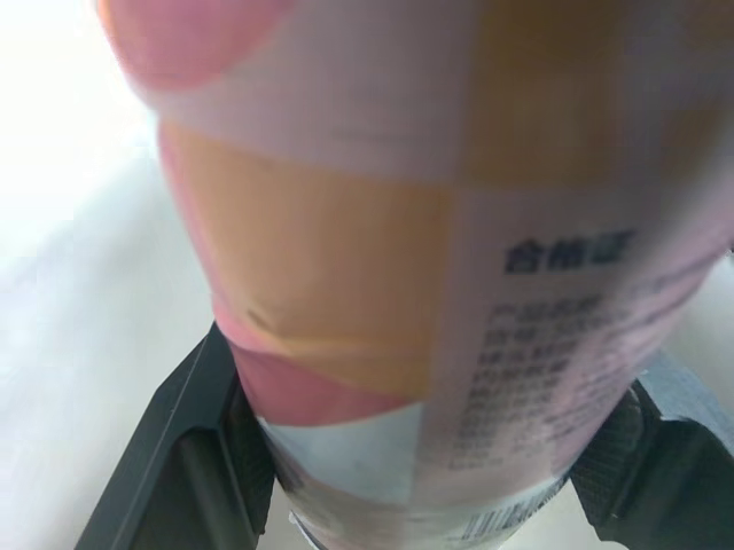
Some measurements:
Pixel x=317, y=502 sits 6.5 centimeters from the camera.
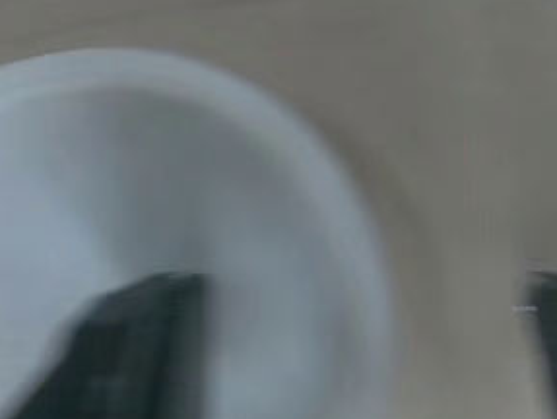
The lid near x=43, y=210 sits 9.8 centimeters from the camera.
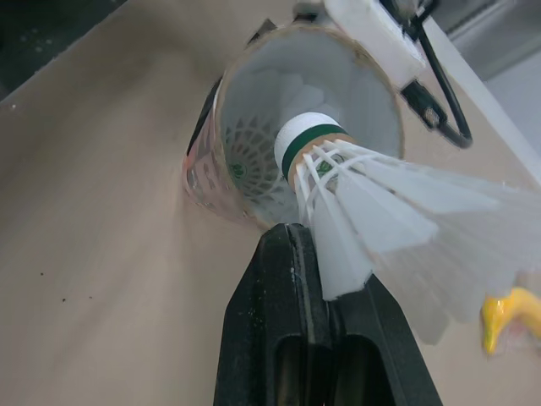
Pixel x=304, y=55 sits 11.2 centimeters from the camera.
